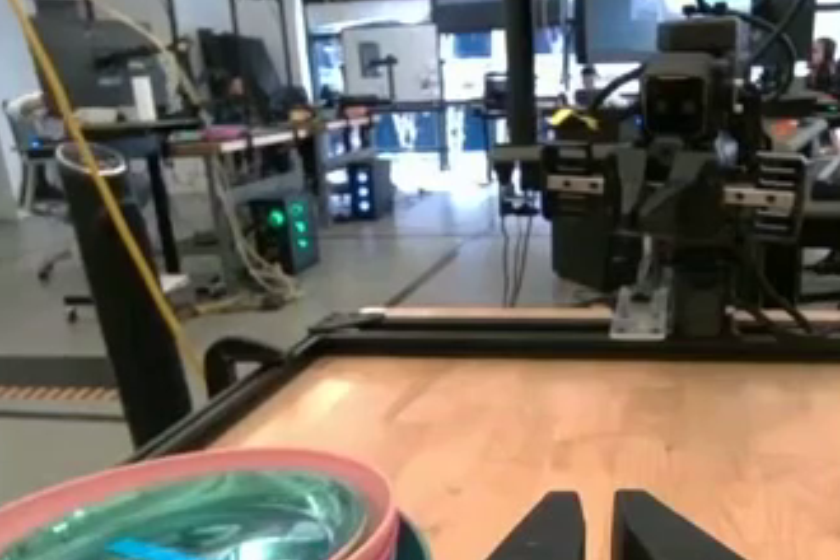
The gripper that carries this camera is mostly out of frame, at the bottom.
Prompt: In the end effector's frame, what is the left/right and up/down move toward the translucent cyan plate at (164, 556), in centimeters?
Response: 17.0 centimeters left, 13.7 centimeters down

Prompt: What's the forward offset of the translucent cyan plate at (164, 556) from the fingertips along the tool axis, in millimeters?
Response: around 224 millimeters

